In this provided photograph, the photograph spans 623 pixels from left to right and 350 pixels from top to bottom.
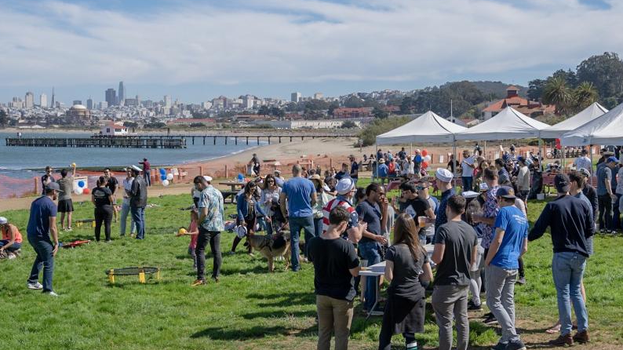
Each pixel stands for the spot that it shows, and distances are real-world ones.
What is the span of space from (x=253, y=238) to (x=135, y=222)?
16.0 ft

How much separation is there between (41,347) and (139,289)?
286 cm

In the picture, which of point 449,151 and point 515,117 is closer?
point 515,117

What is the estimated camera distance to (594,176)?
19.0m

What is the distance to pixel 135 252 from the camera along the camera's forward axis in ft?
45.2

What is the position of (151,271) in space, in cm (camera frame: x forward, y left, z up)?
(1116, 262, -158)

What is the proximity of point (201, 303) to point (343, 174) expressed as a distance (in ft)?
30.2

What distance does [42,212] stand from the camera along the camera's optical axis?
9.89 m

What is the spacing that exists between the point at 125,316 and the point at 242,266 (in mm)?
3137

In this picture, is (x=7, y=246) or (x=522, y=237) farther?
(x=7, y=246)

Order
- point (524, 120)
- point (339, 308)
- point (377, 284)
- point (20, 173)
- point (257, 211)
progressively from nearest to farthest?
point (339, 308) → point (377, 284) → point (257, 211) → point (524, 120) → point (20, 173)

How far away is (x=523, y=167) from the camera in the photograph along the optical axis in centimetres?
1819

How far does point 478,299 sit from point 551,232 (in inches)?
63.0

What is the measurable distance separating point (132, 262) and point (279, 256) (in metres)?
3.00

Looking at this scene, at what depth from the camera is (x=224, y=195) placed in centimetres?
2200

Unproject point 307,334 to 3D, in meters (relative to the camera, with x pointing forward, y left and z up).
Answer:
(7.92, 0.04, -1.85)

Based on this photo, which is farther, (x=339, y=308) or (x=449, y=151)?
(x=449, y=151)

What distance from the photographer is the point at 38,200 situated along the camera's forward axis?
32.9 feet

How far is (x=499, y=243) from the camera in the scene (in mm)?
6810

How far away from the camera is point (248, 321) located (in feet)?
28.4

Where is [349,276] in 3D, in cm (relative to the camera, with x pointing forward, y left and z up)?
(601, -33, -89)

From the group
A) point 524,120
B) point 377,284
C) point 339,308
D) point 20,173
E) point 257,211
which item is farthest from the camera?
point 20,173

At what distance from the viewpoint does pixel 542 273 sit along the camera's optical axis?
34.5 feet
